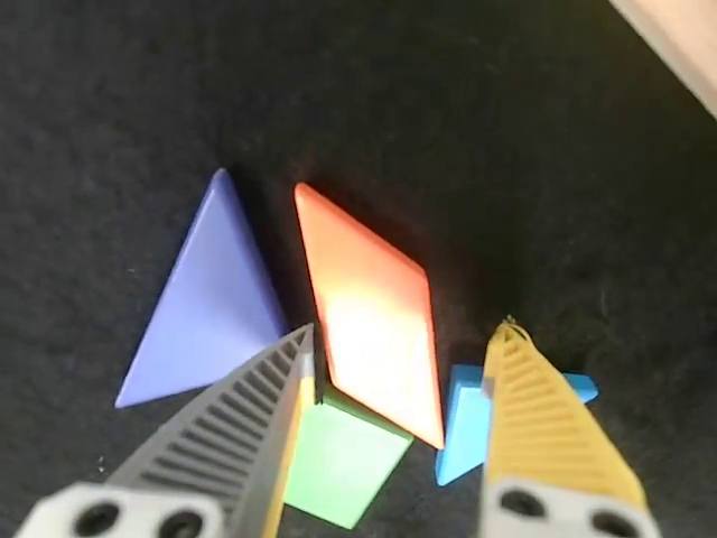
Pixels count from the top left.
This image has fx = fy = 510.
From the camera's point of view, is the orange parallelogram at [370, 315] more than 4.9 centimeters away? Answer in JSON.
=> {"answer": true}
Tell me how far it is between the orange parallelogram at [370, 315] and the violet triangle at [214, 296]. Answer in cm. Answer in JSON.
=> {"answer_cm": 3.5}
The spot at [54, 469] closer than the violet triangle at [214, 296]? Answer in JSON.
=> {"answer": false}
The spot at [54, 469] from the spot at [100, 55], distance? Answer in cm. Answer in JSON.
=> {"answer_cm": 11.3}
From the viewpoint of this shot, is the spot at [169, 63] under 20 centimeters away? Answer in JSON.
=> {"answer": true}
Please tell me the depth of the spot at [661, 17] as seen from the camera. Answer in cm. Answer in JSON.
=> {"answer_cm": 9.3}
Is the spot at [129, 352] more in the foreground than the spot at [100, 55]? Answer in JSON.
=> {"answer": false}
Which one is closer to the lens, the spot at [558, 313] or the spot at [558, 441], in this image? Answer in JSON.
=> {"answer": "spot at [558, 441]"}
